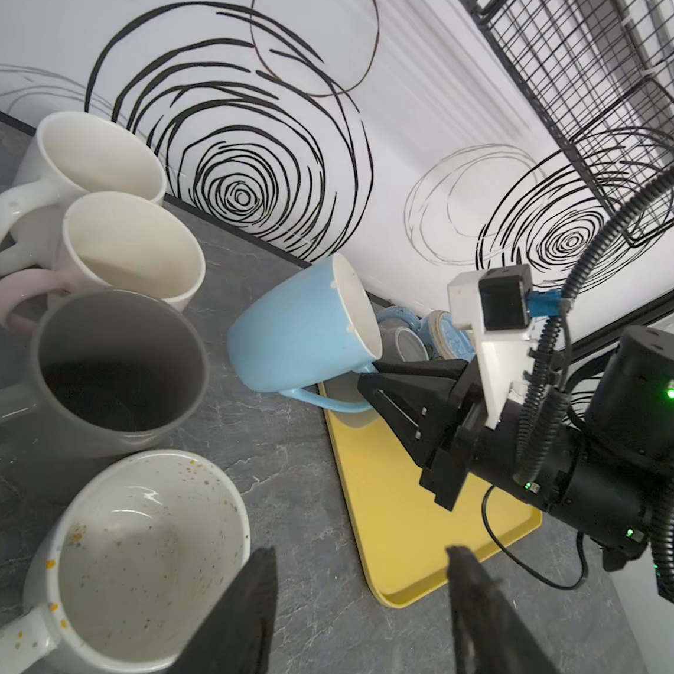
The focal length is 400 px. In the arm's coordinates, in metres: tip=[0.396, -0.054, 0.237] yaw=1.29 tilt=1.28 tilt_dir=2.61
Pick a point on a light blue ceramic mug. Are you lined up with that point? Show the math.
Light blue ceramic mug: at (296, 340)
Where the gripper would land if lowered vertically: (100, 655)
Error right in the image ≈ 0.034 m
Error up in the image ≈ 0.157 m
Image right, in the arm's axes = (cos(yaw), sin(yaw)) = (cos(1.29), sin(1.29)) = (0.277, 0.961)
Image up, in the arm's axes = (-sin(yaw), cos(yaw)) = (-0.961, 0.277)
Move = error right × image right + error up × image up = 0.034 × (0.277, 0.961) + 0.157 × (-0.961, 0.277) = (-0.141, 0.076) m
Target = tip + move = (0.396, -0.054) + (-0.141, 0.076) = (0.255, 0.022) m
Length of the move = √((-0.141)² + 0.076²) = 0.160 m
Lined up (within 0.02 m)? 0.160 ≥ 0.02, so no
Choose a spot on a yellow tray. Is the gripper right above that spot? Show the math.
Yellow tray: at (401, 518)
Where the gripper would land if lowered vertically: (100, 655)
Error right in the image ≈ 0.250 m
Error up in the image ≈ 0.122 m
Image right, in the arm's axes = (cos(yaw), sin(yaw)) = (cos(1.29), sin(1.29)) = (0.277, 0.961)
Image up, in the arm's axes = (-sin(yaw), cos(yaw)) = (-0.961, 0.277)
Move = error right × image right + error up × image up = 0.250 × (0.277, 0.961) + 0.122 × (-0.961, 0.277) = (-0.048, 0.274) m
Target = tip + move = (0.396, -0.054) + (-0.048, 0.274) = (0.348, 0.220) m
Length of the move = √((-0.048)² + 0.274²) = 0.278 m
Lined up (within 0.02 m)? 0.278 ≥ 0.02, so no
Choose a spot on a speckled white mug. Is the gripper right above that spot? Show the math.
Speckled white mug: at (143, 561)
Where the gripper would land if lowered vertically: (100, 655)
Error right in the image ≈ 0.007 m
Error up in the image ≈ 0.047 m
Image right, in the arm's axes = (cos(yaw), sin(yaw)) = (cos(1.29), sin(1.29)) = (0.277, 0.961)
Image up, in the arm's axes = (-sin(yaw), cos(yaw)) = (-0.961, 0.277)
Move = error right × image right + error up × image up = 0.007 × (0.277, 0.961) + 0.047 × (-0.961, 0.277) = (-0.043, 0.020) m
Target = tip + move = (0.396, -0.054) + (-0.043, 0.020) = (0.353, -0.034) m
Length of the move = √((-0.043)² + 0.020²) = 0.047 m
Lined up (within 0.02 m)? 0.047 ≥ 0.02, so no
